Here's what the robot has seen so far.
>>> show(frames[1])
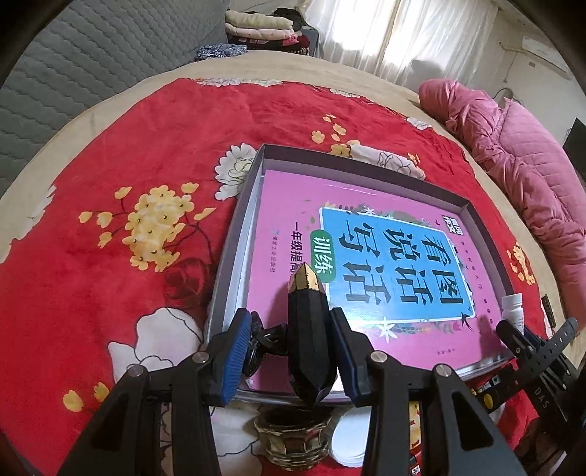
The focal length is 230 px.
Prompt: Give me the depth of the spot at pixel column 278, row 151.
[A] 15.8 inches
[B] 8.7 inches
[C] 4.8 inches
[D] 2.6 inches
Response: [B]

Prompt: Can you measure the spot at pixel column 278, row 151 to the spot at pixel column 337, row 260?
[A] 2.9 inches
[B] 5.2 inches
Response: [B]

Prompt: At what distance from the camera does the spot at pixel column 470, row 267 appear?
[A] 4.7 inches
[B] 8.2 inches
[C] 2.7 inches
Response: [B]

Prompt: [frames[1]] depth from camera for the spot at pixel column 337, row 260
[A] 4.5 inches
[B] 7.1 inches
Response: [B]

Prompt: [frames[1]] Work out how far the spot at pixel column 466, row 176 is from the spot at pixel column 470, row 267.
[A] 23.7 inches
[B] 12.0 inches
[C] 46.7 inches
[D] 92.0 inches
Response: [B]

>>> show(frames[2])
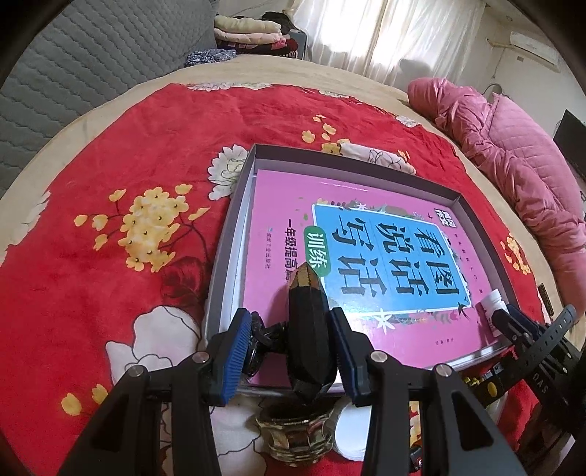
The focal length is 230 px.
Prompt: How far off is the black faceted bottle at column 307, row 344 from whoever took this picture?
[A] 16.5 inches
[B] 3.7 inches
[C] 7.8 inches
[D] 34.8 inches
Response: [B]

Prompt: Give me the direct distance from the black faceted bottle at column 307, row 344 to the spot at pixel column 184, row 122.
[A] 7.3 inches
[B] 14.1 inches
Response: [B]

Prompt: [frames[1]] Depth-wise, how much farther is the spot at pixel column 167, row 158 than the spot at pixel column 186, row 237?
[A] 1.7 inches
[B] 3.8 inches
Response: [A]

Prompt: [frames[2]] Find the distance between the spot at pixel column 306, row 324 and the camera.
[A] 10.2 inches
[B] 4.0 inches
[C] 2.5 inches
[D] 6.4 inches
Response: [B]

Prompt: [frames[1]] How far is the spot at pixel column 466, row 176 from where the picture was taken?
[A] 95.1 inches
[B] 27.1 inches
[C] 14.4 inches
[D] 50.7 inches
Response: [C]

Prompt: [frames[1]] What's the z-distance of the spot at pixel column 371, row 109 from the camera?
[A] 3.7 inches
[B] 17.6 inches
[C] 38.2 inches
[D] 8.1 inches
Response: [B]

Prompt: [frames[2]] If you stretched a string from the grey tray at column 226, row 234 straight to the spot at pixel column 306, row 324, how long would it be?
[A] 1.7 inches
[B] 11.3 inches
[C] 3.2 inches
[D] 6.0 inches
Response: [C]

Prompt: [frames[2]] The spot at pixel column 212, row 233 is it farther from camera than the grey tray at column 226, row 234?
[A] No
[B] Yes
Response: [B]

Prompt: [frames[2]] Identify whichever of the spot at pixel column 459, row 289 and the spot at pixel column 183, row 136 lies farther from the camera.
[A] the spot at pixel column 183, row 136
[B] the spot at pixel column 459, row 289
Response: [A]

